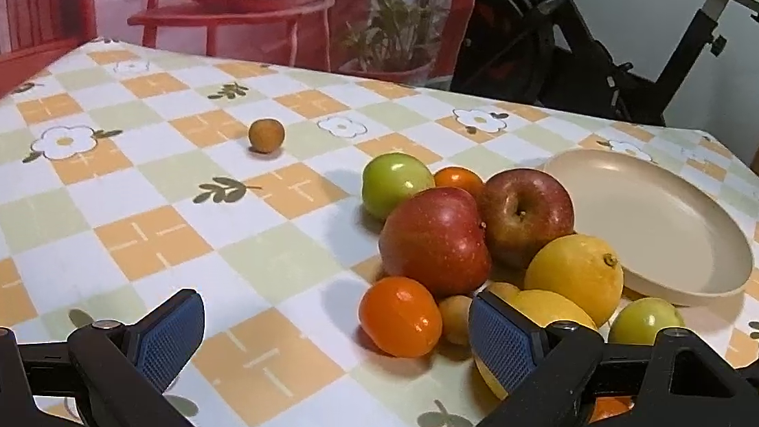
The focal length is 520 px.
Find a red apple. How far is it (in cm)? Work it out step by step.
Position in the image: (434, 238)
Edges: (421, 191), (444, 297)
Apparent size = √((444 - 421)² + (297 - 191)²) = 108 px
Physical size ≈ 5.7 cm
Distance from the camera = focal length × physical size / apparent size = 520 × 5.7 / 108 = 27.4 cm
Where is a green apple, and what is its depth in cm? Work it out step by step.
Position in the image: (392, 176)
Edges: (362, 200), (419, 161)
Apparent size = √((419 - 362)² + (200 - 161)²) = 69 px
Physical size ≈ 4.5 cm
Distance from the camera = focal length × physical size / apparent size = 520 × 4.5 / 69 = 33.9 cm
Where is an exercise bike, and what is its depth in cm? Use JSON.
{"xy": [510, 58], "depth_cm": 141.8}
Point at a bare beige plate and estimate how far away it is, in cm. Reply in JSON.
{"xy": [678, 245], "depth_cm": 34.9}
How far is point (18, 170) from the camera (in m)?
0.331
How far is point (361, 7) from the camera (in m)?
1.130
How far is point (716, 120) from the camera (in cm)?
121.5
